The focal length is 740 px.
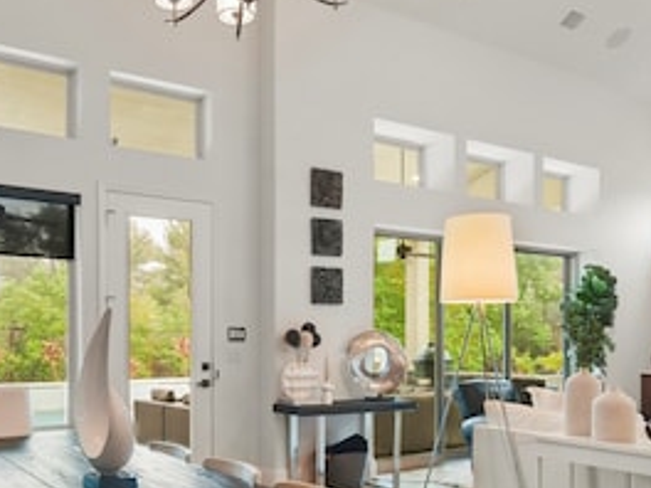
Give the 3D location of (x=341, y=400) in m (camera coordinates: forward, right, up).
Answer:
(5.89, 0.12, -1.28)

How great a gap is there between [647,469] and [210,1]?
14.7 ft

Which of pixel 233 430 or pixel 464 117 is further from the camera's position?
pixel 464 117

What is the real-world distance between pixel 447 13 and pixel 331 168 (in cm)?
187

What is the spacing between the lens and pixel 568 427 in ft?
13.2

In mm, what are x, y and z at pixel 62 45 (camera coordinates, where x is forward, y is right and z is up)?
(5040, -1748, 1284)

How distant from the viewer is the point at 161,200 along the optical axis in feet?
17.6

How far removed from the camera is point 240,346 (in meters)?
5.61

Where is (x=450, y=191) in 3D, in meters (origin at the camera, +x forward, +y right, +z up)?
(6.99, 1.12, 0.45)

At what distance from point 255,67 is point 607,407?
3681 mm

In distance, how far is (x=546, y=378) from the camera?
7.85m

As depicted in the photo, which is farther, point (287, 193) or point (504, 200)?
point (504, 200)

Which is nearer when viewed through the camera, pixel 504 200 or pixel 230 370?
pixel 230 370

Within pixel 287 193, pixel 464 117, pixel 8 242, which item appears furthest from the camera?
pixel 464 117

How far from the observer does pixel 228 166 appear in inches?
226

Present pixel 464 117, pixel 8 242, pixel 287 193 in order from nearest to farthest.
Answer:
1. pixel 8 242
2. pixel 287 193
3. pixel 464 117

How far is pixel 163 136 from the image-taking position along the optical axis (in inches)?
219

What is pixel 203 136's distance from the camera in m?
5.72

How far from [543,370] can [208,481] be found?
20.2ft

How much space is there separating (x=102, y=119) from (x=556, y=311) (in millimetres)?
5197

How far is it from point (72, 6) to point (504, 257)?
3264 millimetres

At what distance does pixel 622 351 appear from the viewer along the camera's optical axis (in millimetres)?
8252

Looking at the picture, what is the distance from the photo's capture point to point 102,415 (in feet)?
7.46
